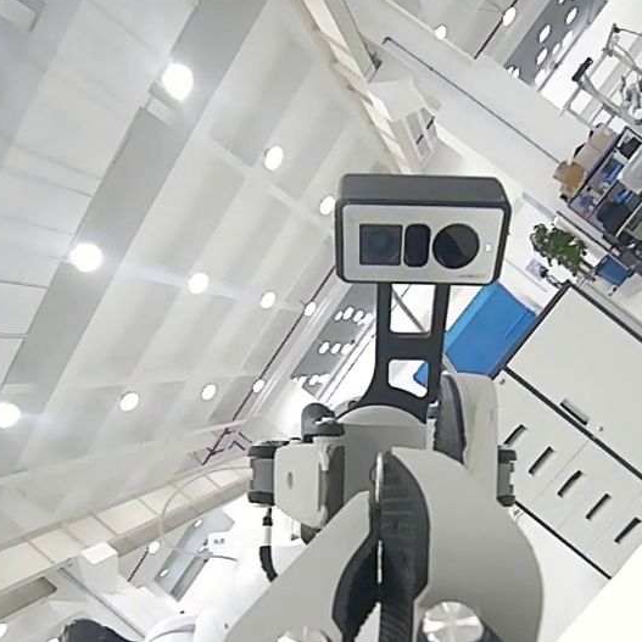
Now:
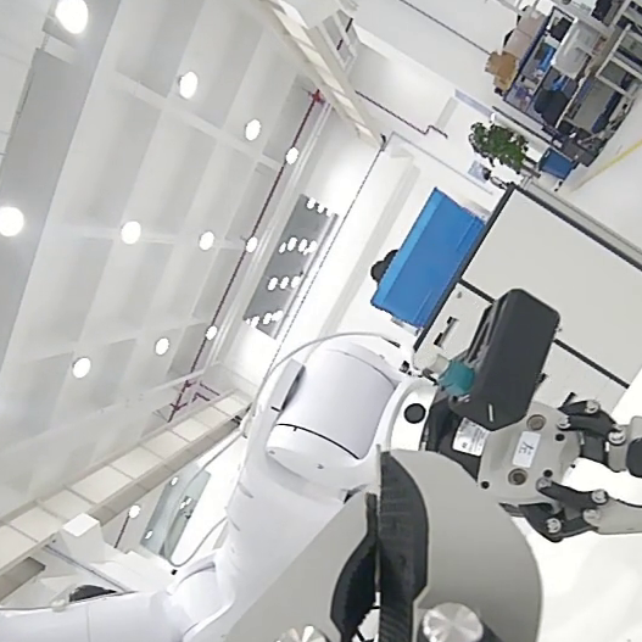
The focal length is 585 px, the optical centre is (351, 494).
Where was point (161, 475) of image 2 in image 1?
[186, 516]
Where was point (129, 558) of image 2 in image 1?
[140, 593]
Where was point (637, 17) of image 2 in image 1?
out of view
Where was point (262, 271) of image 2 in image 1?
[316, 334]
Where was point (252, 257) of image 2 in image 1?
[309, 321]
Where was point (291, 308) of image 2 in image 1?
[338, 373]
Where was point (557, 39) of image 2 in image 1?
[625, 156]
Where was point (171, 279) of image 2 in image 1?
[228, 332]
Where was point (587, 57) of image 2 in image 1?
out of view
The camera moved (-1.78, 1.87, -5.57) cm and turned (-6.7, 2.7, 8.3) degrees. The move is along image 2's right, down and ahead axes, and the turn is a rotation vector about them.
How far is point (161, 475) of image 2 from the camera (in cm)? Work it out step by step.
In image 1: (186, 516)
Lens distortion: small
With the camera's turn undone = (186, 516) rotated by (6.7, -2.7, -8.3) degrees = (156, 474)
Parallax in x = 156 - 161 = -5 px, too small to triangulate
Estimated depth: about 658.6 cm
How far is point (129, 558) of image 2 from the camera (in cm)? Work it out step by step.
In image 1: (140, 593)
Lens distortion: small
With the camera's turn undone = (140, 593) rotated by (6.7, -2.7, -8.3) degrees = (124, 556)
Parallax in x = 124 - 129 = -5 px, too small to triangulate
Estimated depth: about 609.8 cm
